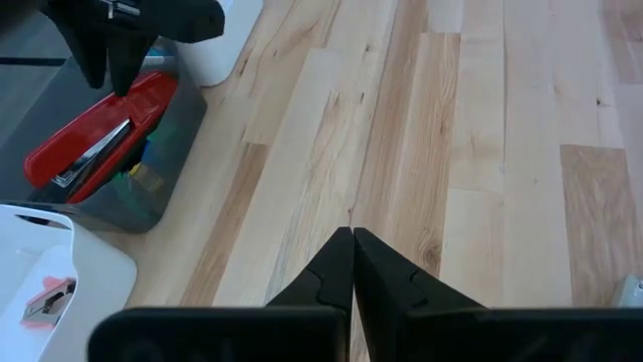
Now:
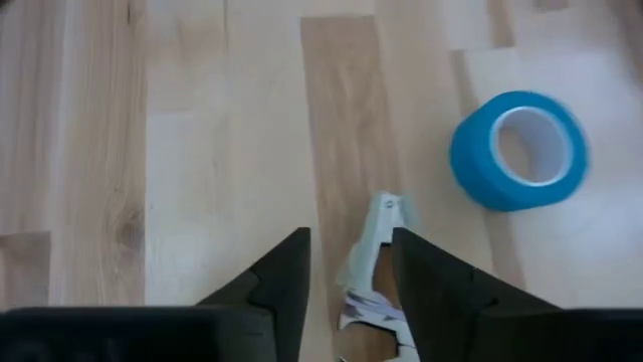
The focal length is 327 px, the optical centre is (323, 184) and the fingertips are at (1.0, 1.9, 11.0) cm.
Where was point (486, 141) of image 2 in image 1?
out of view
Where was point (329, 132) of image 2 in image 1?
[581, 223]
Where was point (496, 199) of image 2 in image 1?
out of view
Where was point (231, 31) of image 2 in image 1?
[508, 148]
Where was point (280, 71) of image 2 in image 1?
[543, 177]
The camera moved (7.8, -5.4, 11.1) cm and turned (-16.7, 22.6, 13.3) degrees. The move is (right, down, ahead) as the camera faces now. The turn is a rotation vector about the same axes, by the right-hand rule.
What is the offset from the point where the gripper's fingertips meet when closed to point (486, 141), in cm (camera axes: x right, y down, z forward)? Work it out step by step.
Same point in image 1: out of view, so can't triangulate
Depth ≈ 16.3 cm
Right of the camera = (x - centre x) * depth / focal length = (486 - 323) * 16.3 / 327 = 8.1 cm
Down from the camera = (y - centre y) * depth / focal length = (141 - 184) * 16.3 / 327 = -2.1 cm
From the fingertips = (right, down, depth) - fingertips = (8.1, -2.1, 16.3) - (1.0, 1.9, 11.0) = (7.1, -4.0, 5.3) cm
If I closed now, would that point be between the fingertips? no
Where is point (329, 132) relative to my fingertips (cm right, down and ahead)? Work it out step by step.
Same point in image 1: (581, 223)
Lens distortion: small
Without the rotation = (581, 223) rotated by (16.7, -22.6, -13.3) degrees = (411, 91)
Parallax in x = 411 - 329 = 82 px
Pixels from centre = 411 - 323 = 88 px
Depth = (focal length * move right - pixels from centre * move ahead) / parallax = (327 * 7.8 - 88 * 11.1) / 82 = (2550.6 - 976.8) / 82 = 1573.8 / 82 = 19.2 cm
Right of the camera = (x - centre x) * depth / focal length = (329 - 323) * 19.2 / 327 = 0.4 cm
Down from the camera = (y - centre y) * depth / focal length = (132 - 184) * 19.2 / 327 = -3.1 cm
From the fingertips = (right, down, depth) - fingertips = (0.4, -3.1, 19.2) - (1.0, 1.9, 11.0) = (-0.6, -5.0, 8.2) cm
If I closed now, would that point be between the fingertips? no
